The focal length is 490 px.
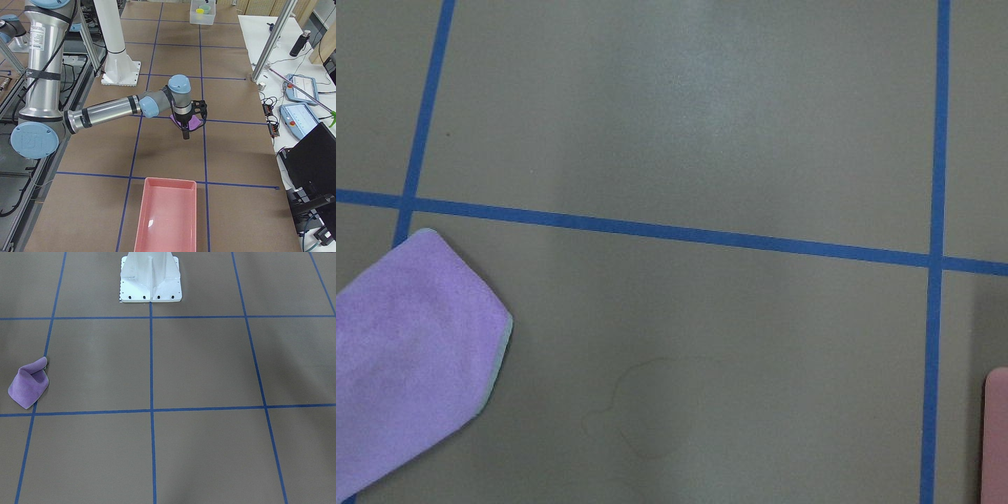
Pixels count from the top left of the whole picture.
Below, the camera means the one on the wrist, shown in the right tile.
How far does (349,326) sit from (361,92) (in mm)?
190

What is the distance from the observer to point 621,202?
1.212ft

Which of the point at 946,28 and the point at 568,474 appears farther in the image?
the point at 946,28

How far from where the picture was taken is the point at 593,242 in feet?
1.197

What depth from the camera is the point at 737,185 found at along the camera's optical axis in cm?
37.3

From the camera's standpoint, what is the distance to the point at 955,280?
1.196ft

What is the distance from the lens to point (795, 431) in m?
0.348

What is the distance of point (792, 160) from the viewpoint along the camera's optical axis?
376mm

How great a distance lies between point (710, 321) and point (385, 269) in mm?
233

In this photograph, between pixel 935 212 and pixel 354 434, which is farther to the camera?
pixel 935 212

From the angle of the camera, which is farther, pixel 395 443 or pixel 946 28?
pixel 946 28

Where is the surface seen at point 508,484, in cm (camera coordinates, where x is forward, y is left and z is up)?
(34.0, 11.5, -16.4)

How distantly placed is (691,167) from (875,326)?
0.182 meters

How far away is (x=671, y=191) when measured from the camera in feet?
1.217

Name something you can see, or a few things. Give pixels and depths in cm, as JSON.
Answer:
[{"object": "crumpled purple cloth", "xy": [409, 358], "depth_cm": 32.4}]

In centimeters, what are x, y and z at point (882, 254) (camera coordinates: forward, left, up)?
(36.7, -15.8, -0.3)

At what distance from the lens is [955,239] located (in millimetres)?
369

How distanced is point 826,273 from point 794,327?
0.048 m
